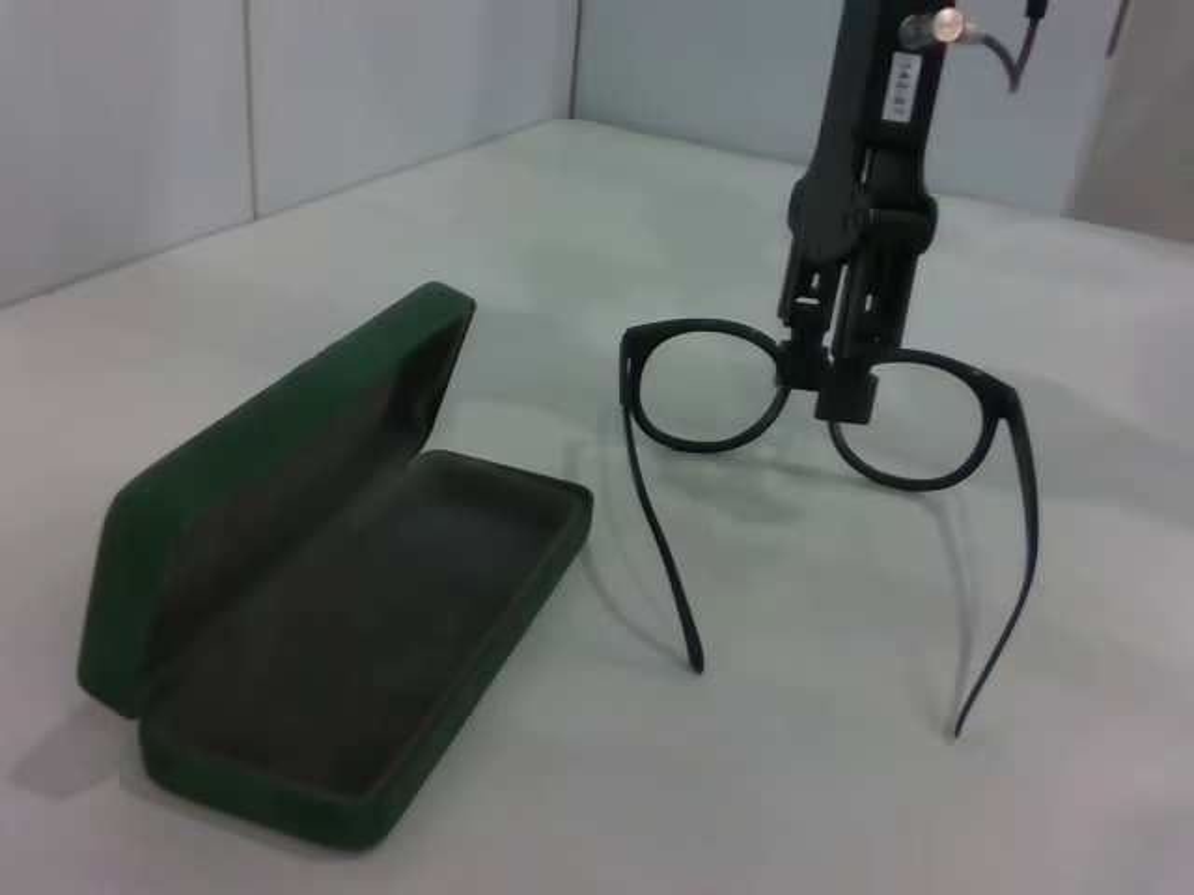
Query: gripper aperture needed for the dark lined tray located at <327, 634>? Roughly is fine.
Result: 10 cm
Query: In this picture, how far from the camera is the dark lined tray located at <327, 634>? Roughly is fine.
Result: 32 cm
